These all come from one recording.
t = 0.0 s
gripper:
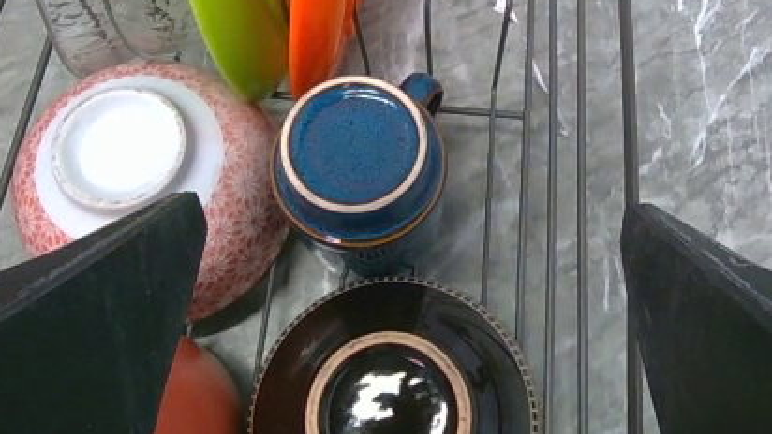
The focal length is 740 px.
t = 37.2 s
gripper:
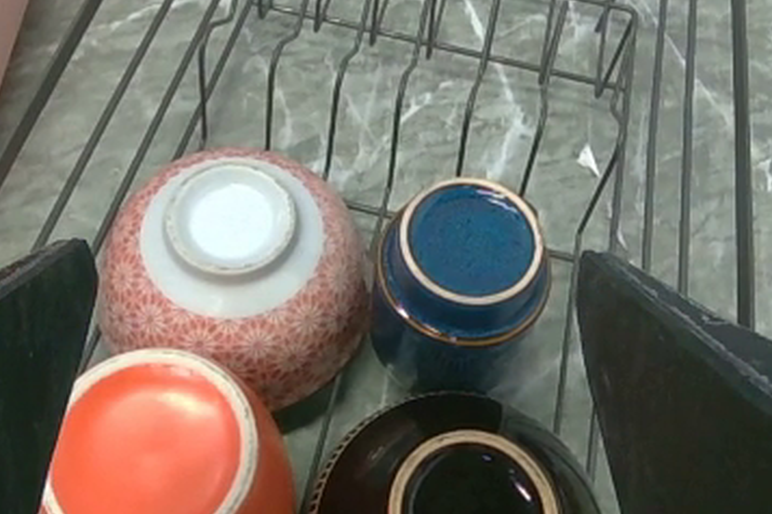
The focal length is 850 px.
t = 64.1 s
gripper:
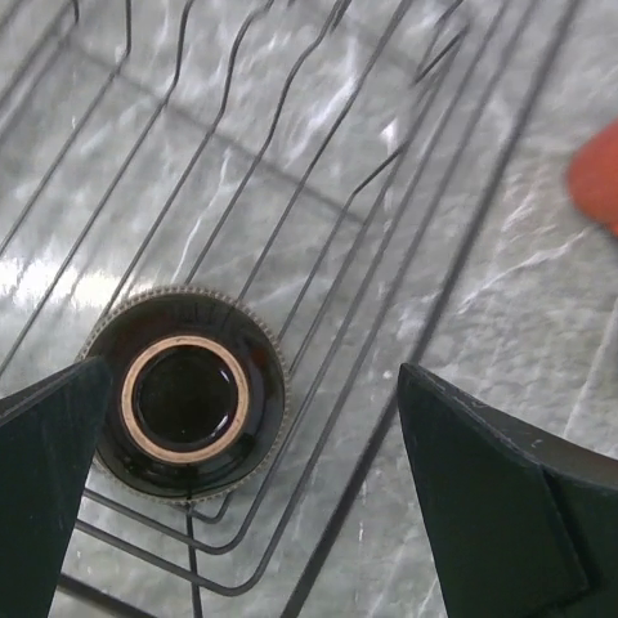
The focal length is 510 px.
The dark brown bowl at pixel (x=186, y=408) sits 7.5 cm from the gripper's fingertips.
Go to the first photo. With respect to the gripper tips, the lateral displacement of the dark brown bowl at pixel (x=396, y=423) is 0.8 cm left.
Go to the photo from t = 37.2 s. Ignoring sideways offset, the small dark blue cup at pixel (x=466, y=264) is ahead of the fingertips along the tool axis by 7.7 cm.
